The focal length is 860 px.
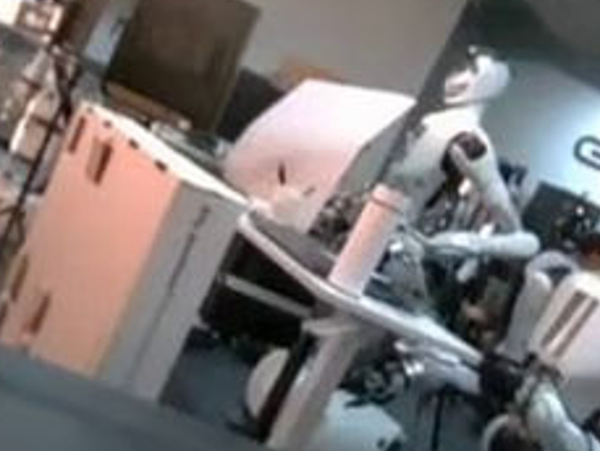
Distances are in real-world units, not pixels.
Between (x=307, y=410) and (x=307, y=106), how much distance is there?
1630mm

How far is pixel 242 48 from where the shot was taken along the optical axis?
2229 millimetres

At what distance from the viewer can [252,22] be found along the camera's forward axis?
7.343 ft

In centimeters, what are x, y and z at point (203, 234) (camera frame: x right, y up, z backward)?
(-14.3, -1.3, -125.0)

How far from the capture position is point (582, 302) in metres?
2.212

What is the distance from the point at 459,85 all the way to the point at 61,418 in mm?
2868

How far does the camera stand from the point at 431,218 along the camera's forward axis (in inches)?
124.52

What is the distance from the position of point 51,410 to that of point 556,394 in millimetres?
1507

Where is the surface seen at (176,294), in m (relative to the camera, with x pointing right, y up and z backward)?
(-0.183, -0.102, -1.259)

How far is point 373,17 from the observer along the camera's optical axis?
753.5cm

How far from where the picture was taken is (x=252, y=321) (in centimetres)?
404.2

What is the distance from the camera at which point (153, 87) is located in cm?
226.7

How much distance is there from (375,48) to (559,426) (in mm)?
6085

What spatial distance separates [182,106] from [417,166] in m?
1.148

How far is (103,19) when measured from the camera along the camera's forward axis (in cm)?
309.3

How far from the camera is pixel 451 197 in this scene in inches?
124.86

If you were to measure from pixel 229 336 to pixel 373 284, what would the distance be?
244.1cm

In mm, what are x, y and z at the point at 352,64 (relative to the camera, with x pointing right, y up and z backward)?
(393, 1346, -7596)
